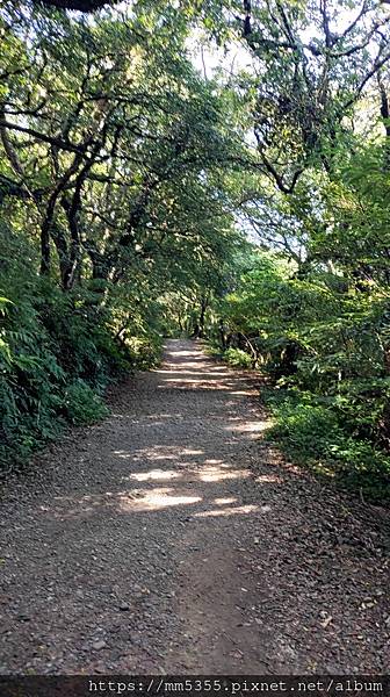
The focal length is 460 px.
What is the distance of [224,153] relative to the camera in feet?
32.6

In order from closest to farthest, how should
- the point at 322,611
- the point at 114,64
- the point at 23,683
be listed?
the point at 23,683 < the point at 322,611 < the point at 114,64

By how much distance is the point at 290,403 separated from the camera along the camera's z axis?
29.5ft

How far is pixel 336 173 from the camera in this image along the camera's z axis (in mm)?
4945

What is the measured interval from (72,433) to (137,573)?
4015 millimetres

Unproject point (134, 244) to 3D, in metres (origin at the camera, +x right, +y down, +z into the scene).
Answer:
(-1.63, -2.78, 12.20)

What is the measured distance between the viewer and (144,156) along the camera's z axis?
386 inches

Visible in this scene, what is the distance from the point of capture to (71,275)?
10578 millimetres

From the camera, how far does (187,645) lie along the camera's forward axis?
2738mm

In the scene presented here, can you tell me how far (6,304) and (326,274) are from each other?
4.08m

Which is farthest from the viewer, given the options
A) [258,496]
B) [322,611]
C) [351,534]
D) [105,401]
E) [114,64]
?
[105,401]

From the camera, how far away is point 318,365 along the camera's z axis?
16.7ft

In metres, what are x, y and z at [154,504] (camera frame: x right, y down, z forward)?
(-0.42, 1.64, 4.80)

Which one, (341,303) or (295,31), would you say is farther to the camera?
(295,31)

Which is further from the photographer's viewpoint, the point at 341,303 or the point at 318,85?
the point at 318,85

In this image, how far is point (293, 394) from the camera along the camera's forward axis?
1015cm

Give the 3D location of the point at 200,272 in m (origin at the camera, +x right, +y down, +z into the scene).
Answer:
(0.14, -2.08, 12.45)

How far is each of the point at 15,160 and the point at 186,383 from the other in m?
7.44

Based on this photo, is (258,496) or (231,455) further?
(231,455)

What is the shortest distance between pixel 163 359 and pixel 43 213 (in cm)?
1205

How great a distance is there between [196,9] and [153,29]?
0.74 metres

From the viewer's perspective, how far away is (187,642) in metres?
2.76

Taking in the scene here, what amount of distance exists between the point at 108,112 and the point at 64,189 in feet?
6.45
